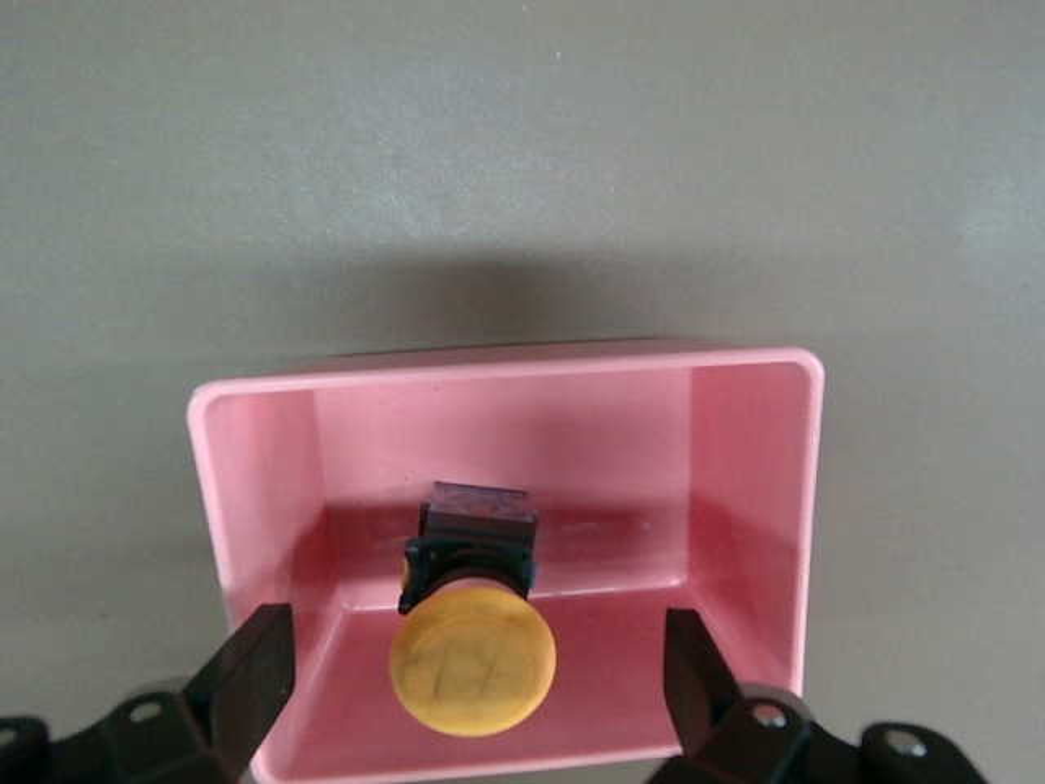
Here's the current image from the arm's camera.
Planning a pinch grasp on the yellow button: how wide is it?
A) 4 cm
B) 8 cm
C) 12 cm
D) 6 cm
A
